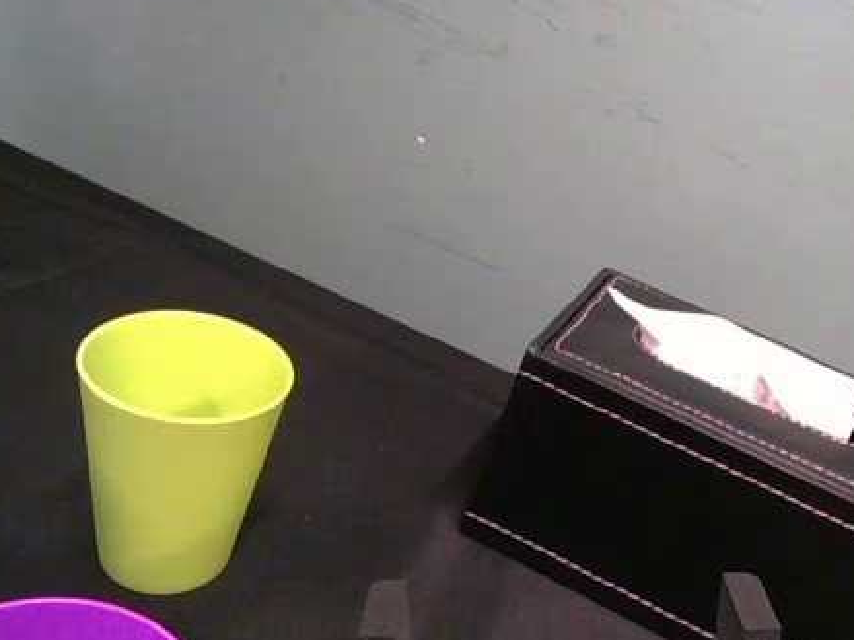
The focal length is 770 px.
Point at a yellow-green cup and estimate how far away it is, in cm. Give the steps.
Position in the image: (185, 390)
Edges: (178, 312), (209, 580)
Span in pixels = sqrt((209 - 178)^2 + (580 - 312)^2) = 270 px
Physical span: about 9.5 cm
Depth = focal length * physical span / span in pixels = 770 * 9.5 / 270 = 27.1 cm
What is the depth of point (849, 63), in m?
0.575
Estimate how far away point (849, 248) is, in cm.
62.1
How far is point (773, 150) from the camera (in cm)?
61.4
